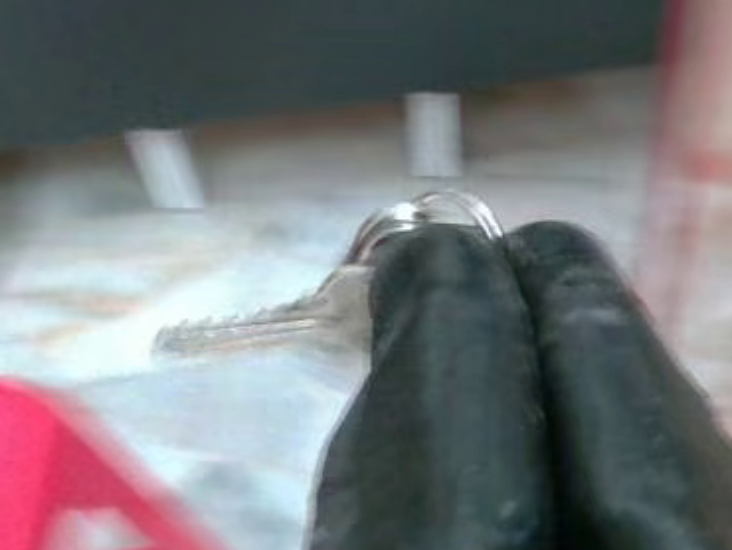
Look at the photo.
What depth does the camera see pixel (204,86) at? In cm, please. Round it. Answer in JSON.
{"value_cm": 97}
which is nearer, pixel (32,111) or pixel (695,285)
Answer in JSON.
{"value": "pixel (695,285)"}
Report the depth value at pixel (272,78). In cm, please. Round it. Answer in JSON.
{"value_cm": 97}
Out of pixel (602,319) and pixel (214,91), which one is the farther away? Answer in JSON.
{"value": "pixel (214,91)"}
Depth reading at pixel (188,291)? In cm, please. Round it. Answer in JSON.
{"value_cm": 111}
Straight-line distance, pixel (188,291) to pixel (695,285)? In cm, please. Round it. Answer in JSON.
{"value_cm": 81}
